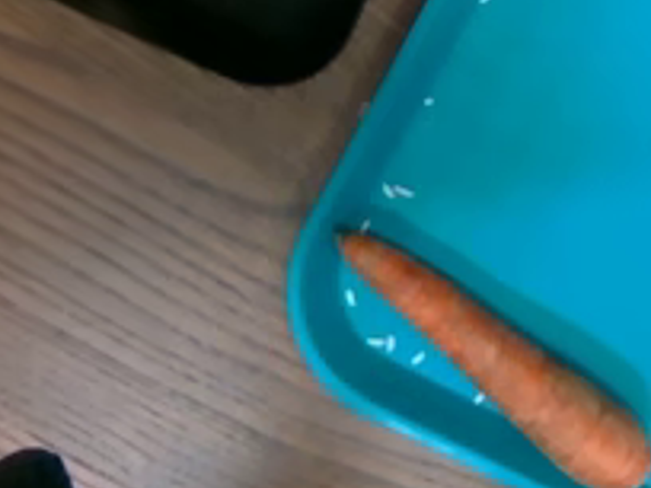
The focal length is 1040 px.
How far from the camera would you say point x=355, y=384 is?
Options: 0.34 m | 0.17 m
0.34 m
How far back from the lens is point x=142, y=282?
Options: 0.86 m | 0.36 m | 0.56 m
0.36 m
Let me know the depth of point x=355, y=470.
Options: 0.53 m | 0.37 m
0.37 m
